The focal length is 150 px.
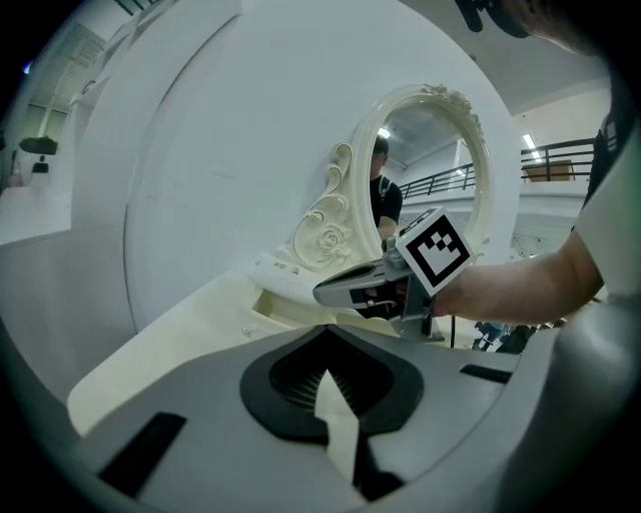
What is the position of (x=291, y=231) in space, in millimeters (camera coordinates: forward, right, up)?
(363, -74, 55)

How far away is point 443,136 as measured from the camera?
10.138 feet

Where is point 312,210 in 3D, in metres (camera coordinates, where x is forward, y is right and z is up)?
(0.352, -0.022, 0.104)

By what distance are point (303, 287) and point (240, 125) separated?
0.464 meters

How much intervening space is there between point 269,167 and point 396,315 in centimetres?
41.2

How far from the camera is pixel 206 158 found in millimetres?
328

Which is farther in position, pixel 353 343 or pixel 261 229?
pixel 261 229

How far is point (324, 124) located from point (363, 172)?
16.6 cm

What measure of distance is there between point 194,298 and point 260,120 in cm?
46.6

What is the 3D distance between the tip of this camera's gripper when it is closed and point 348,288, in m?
0.071

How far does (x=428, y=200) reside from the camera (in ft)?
13.488

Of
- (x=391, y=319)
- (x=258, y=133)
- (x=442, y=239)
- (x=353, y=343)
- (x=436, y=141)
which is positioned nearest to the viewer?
(x=353, y=343)

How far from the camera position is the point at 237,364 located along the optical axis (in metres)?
0.056

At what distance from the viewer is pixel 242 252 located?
0.386 m

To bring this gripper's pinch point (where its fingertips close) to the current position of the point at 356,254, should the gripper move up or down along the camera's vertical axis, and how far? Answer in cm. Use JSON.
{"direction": "up", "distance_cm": 5.2}

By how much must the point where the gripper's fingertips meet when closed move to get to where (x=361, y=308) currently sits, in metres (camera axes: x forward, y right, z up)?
(0.064, 0.039, -0.012)

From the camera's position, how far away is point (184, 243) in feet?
1.226

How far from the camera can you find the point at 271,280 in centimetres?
26.9

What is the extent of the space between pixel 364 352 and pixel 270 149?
1.453 ft

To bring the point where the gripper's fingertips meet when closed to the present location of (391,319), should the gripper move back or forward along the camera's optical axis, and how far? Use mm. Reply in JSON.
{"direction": "forward", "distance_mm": 71}

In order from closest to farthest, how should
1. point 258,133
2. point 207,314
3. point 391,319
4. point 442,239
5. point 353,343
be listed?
point 353,343, point 442,239, point 391,319, point 207,314, point 258,133

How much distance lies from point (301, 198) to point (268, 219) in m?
0.100

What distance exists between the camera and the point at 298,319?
0.906 ft

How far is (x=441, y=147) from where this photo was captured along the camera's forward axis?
11.400 feet

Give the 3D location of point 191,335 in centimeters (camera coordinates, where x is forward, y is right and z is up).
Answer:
(17.1, -19.7, -12.3)

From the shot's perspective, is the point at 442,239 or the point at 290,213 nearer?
the point at 442,239

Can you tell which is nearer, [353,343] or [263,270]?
[353,343]
